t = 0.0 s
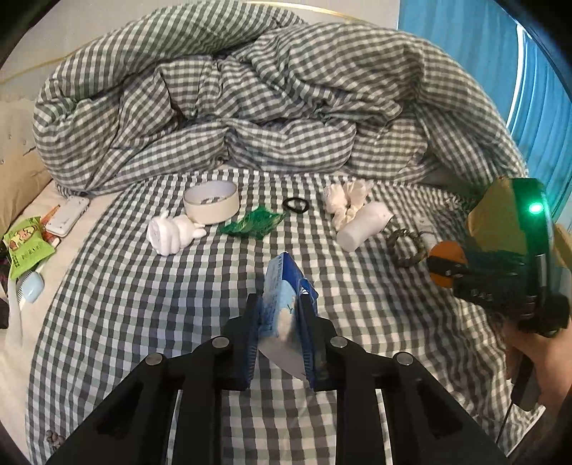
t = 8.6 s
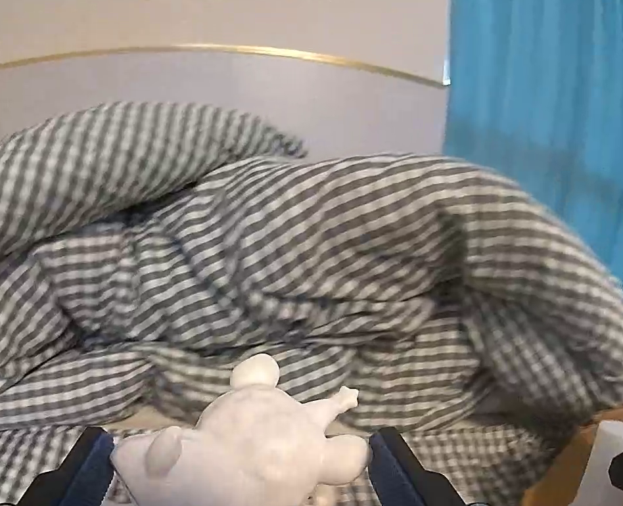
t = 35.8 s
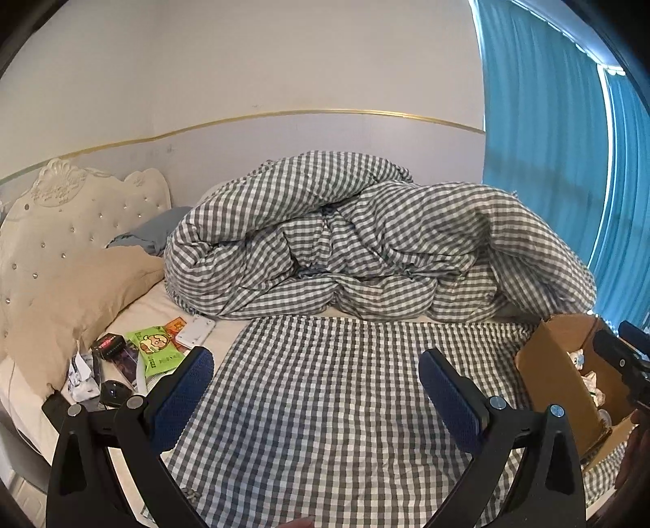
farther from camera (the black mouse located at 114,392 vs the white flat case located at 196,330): The white flat case
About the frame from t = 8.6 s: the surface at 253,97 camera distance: 1198 millimeters
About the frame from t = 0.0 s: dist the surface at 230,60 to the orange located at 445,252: 485 millimeters
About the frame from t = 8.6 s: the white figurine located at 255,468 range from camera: 95 millimeters
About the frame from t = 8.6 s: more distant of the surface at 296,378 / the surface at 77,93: The surface at 77,93
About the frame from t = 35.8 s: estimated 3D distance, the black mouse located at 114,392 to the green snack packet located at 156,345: 151 millimeters
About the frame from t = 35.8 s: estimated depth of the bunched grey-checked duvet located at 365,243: 567 millimeters
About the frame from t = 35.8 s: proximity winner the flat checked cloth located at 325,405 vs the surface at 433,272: The flat checked cloth located at 325,405
